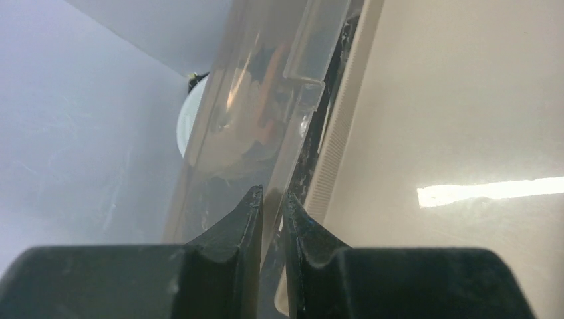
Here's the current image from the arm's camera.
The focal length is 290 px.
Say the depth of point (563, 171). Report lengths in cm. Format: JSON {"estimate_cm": 22.7}
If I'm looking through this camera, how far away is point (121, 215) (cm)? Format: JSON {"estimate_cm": 50.5}
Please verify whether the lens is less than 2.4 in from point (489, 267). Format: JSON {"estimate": true}
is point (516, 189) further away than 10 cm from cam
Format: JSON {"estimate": true}
